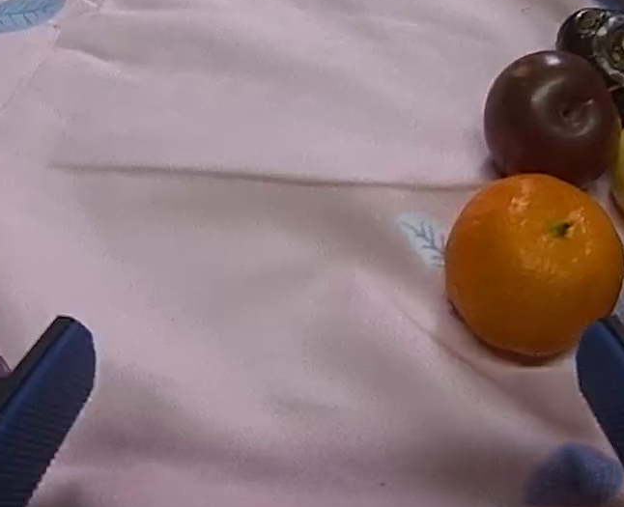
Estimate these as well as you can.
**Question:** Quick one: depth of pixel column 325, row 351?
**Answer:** Around 0.146 meters

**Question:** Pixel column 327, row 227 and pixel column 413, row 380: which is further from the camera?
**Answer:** Pixel column 327, row 227

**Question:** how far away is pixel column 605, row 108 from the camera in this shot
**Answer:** Around 0.143 meters

